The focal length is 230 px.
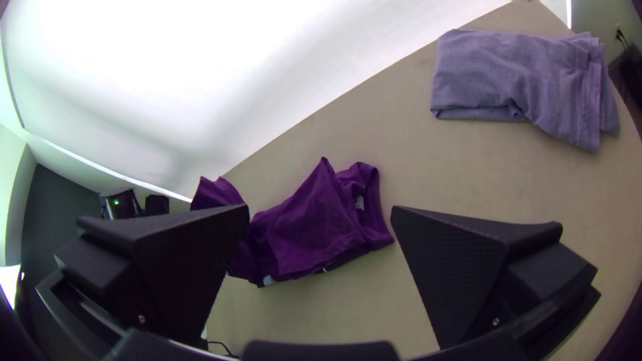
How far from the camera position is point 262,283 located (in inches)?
18.20

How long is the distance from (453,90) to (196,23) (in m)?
0.487

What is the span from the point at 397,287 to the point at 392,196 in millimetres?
142

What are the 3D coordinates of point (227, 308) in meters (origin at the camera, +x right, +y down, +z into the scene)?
(-0.288, 0.476, 0.542)

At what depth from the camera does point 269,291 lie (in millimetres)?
451

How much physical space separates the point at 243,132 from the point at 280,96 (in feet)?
0.627

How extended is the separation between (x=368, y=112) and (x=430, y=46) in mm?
187

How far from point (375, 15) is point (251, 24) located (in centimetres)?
24.6

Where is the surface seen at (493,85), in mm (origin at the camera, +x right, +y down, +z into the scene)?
(234, -92, 238)

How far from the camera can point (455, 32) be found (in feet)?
0.956

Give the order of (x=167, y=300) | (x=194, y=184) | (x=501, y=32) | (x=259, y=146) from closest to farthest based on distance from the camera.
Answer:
(x=167, y=300)
(x=501, y=32)
(x=259, y=146)
(x=194, y=184)

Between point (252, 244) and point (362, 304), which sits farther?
point (252, 244)

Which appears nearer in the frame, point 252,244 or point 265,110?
point 252,244

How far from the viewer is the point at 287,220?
42.5cm

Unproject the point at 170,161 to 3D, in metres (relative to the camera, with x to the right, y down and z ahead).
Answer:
(-0.610, 0.033, 0.786)

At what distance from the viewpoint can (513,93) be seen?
21.2 centimetres

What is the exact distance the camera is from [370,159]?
15.58 inches

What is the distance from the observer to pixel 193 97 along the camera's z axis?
21.03 inches

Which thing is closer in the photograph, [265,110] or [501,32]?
[501,32]

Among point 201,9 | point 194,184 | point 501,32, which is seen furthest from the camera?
point 194,184

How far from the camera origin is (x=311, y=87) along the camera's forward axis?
54.3cm

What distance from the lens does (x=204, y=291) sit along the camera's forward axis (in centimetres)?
6.4

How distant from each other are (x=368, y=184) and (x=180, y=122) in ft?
1.910
